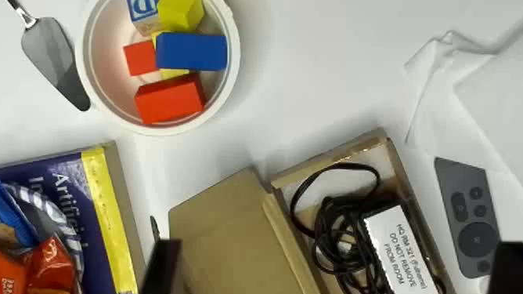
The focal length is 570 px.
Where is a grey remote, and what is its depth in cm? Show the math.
Location: (462, 179)
Edge pixels: (458, 162), (484, 274)
Span in the image = sqrt((484 - 458)**2 + (274 - 162)**2) = 115 px
True span ~ 12.4 cm
Distance = focal length * true span / span in the image = 570 * 12.4 / 115 = 61.5 cm
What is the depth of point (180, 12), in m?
0.529
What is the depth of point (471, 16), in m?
0.558
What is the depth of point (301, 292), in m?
0.586
